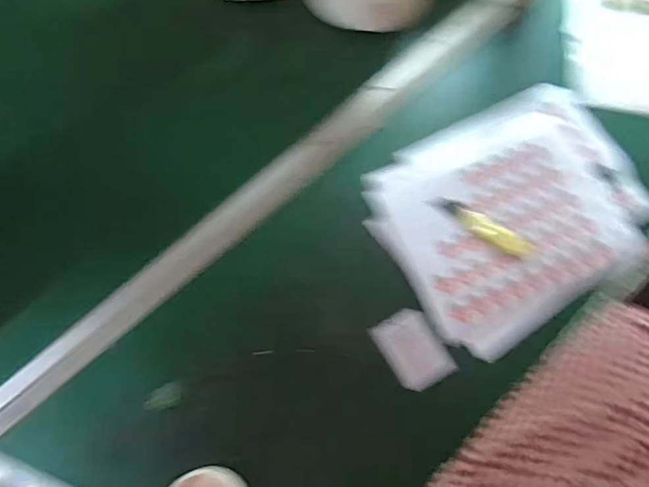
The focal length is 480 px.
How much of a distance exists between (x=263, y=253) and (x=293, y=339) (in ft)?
0.320

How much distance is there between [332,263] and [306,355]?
0.103 meters

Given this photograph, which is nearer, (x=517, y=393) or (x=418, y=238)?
(x=517, y=393)

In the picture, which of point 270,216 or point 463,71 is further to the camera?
point 463,71

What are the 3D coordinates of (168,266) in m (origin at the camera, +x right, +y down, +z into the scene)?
(-0.169, 0.025, 0.524)

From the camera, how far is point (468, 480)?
43.1 centimetres

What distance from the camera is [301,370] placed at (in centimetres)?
50.9

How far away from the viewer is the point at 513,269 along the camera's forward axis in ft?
1.723

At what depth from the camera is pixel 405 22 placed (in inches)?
23.83

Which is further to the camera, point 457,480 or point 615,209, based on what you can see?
point 615,209

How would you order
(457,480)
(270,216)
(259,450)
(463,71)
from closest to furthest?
(457,480)
(259,450)
(270,216)
(463,71)

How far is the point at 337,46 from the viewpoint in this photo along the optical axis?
0.655 m

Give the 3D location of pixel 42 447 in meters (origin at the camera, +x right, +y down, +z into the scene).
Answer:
(-0.273, 0.198, 0.468)

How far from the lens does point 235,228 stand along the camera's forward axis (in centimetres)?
52.9

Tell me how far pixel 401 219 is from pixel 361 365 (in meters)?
0.165

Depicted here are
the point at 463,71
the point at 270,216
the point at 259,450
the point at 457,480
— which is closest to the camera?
the point at 457,480

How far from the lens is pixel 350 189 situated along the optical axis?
21.66 inches

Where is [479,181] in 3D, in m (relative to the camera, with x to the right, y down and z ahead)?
(0.180, -0.071, 0.562)

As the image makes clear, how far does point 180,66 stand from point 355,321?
38.0 centimetres

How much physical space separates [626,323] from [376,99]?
0.368 m

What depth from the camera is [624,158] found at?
58.0 cm

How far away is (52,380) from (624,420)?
53.8 centimetres

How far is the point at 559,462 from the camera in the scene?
0.414 meters
